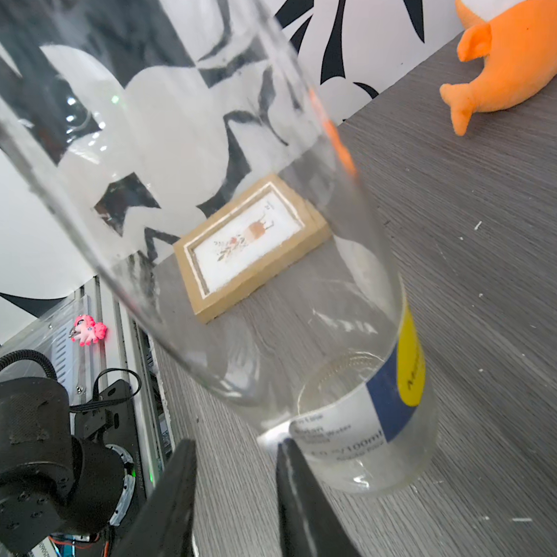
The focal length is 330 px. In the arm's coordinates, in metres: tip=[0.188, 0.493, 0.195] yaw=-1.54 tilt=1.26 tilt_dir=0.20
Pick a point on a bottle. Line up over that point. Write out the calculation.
Bottle: pixel (196, 109)
Going straight down, the gripper lands at: (367, 535)
Gap right in the image ≈ 0.021 m (as if seen from straight overhead; perspective puts the point's pixel left of the landing spot)
Gap up in the image ≈ 0.051 m
Image right, in the arm's axes = (cos(yaw), sin(yaw)) = (cos(-1.54), sin(-1.54)) = (0.031, -1.000)
Image up, in the arm's axes = (-sin(yaw), cos(yaw)) = (1.000, 0.031)
Move = gap right · image right + gap up · image up = 0.021 · (0.031, -1.000) + 0.051 · (1.000, 0.031) = (0.052, -0.019) m
New position = tip + move = (0.188, 0.493) + (0.052, -0.019) = (0.240, 0.474) m
Length of the move = √(0.052² + (-0.019)²) = 0.055 m
Lined up to begin with (within 0.02 m)? 0.055 ≥ 0.02, so no
